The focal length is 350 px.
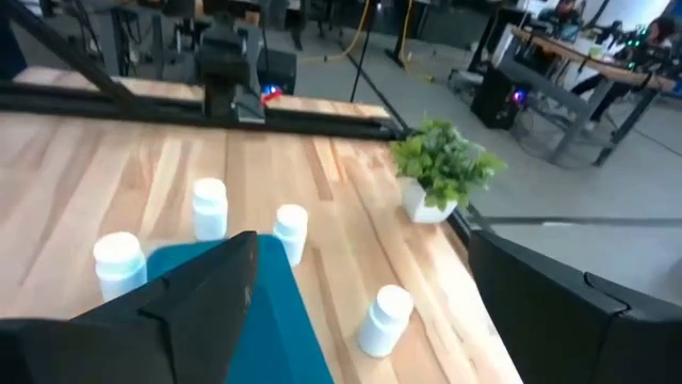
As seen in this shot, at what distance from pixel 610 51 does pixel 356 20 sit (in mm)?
2901

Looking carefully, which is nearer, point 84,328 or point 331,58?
point 84,328

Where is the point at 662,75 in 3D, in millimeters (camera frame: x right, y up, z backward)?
(2829, 1014, -3019)

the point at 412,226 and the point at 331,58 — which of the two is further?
the point at 331,58

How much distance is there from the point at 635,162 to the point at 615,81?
129.6 cm

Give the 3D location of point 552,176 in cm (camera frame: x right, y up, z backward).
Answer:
(190.7, 12.8, -309.5)

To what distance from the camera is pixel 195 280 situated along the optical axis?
0.072m

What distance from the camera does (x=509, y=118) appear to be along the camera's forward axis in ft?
11.935

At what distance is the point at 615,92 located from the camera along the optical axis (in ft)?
10.937

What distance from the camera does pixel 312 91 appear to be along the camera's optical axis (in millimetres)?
3357

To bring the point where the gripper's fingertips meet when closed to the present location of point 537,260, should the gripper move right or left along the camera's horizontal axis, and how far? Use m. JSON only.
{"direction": "right", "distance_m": 0.036}

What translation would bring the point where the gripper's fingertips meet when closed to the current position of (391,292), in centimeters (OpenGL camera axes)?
(4.0, -8.1, -22.9)

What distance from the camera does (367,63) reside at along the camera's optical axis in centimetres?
469.0

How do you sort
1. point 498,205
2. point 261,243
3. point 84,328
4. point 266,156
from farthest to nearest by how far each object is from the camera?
point 498,205 > point 266,156 > point 261,243 > point 84,328

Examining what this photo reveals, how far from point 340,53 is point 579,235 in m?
3.450

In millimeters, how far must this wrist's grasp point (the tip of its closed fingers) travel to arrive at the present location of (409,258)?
395

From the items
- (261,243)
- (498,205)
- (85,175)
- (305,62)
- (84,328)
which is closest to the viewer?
(84,328)

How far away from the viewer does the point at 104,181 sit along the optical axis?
471 mm

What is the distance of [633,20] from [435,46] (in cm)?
221.3

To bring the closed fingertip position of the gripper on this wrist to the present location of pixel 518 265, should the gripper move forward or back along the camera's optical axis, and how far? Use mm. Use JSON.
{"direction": "back", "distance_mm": 27}

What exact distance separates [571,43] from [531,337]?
4161mm

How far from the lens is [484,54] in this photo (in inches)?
187.42

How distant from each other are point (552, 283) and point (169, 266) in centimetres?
32.0

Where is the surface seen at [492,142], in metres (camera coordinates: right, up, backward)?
(1.514, 0.480, -3.430)

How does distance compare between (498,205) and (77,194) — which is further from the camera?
(498,205)

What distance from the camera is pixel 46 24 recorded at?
0.505 metres

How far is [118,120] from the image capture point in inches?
23.54
